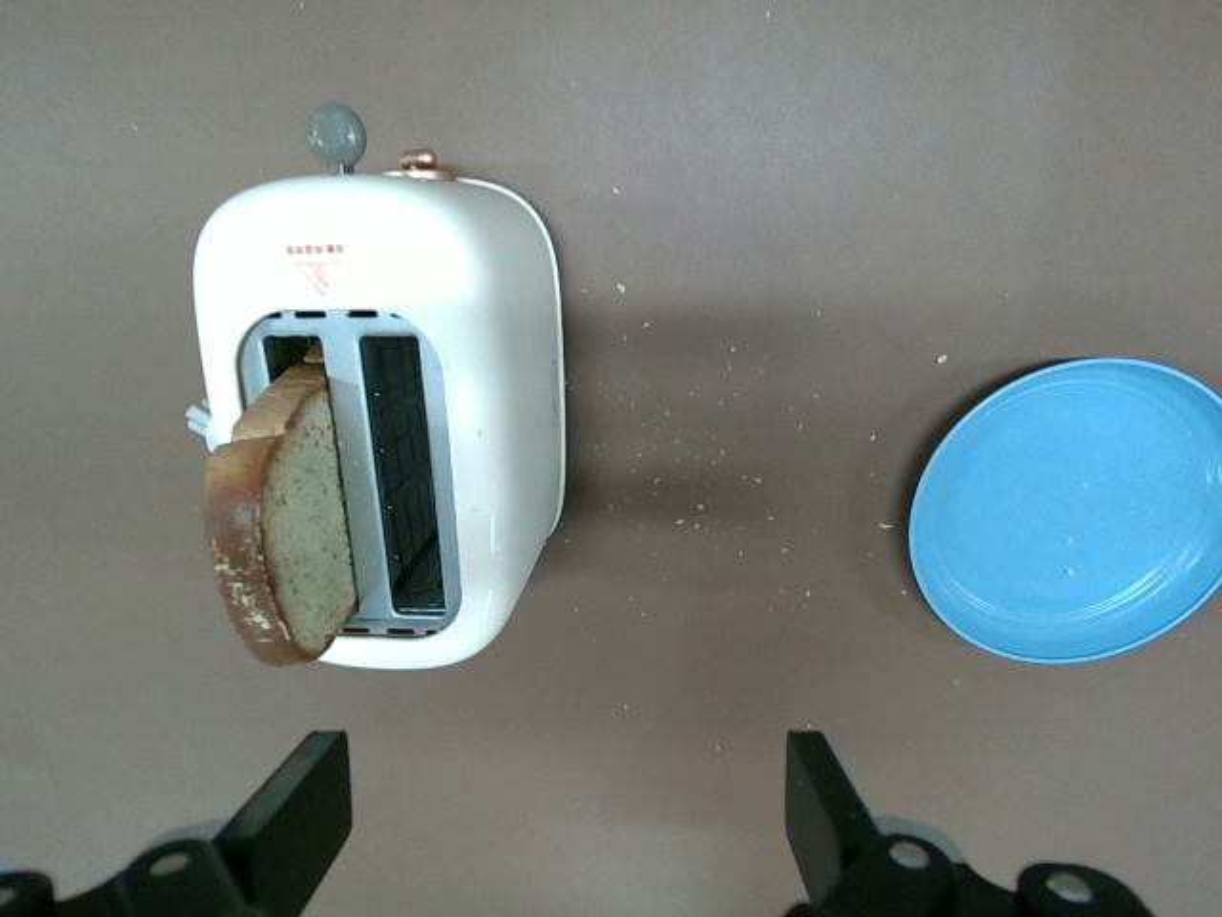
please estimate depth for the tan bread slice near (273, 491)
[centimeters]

26.1 centimeters

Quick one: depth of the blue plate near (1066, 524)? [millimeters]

463 millimeters

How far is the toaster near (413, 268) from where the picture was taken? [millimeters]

288 millimeters

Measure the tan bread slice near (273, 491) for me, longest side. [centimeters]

10.2 centimeters

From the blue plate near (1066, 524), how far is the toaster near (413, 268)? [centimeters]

41.9 centimeters

